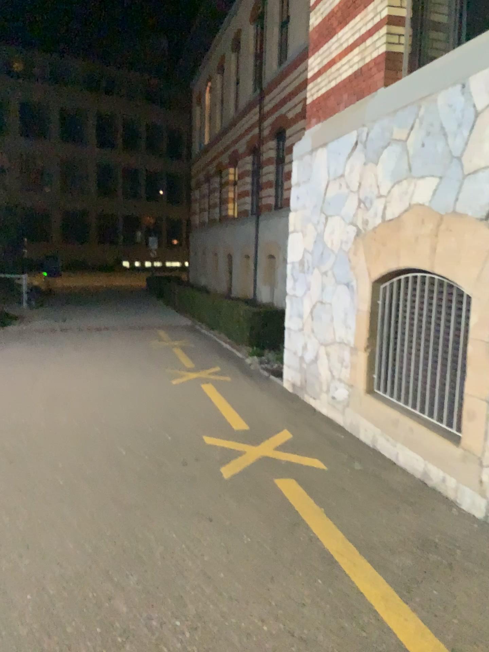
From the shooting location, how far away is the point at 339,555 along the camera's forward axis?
113 inches

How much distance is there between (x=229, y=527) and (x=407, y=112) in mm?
3173

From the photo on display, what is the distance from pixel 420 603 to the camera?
2.47m

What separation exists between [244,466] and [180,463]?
1.63 feet

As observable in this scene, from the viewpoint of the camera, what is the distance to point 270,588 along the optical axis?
2590 mm

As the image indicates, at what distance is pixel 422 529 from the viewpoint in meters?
3.15

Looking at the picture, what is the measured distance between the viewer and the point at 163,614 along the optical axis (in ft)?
7.89

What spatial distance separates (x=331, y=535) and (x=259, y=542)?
0.41m

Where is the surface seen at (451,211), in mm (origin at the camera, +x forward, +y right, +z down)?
(3525, 1339, -694)

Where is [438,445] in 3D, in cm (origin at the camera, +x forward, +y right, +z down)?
(374, 133, 87)

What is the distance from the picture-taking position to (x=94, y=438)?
4.81 m

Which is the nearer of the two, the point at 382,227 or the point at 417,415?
the point at 417,415

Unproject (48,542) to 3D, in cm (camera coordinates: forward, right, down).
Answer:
(303, -108, 124)

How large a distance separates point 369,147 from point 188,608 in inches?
147

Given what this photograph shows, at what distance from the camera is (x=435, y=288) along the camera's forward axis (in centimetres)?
393

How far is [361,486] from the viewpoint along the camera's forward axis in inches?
149

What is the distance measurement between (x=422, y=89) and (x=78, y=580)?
3.74 metres

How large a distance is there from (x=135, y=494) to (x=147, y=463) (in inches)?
22.4

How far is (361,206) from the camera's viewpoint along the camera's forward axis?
4754mm
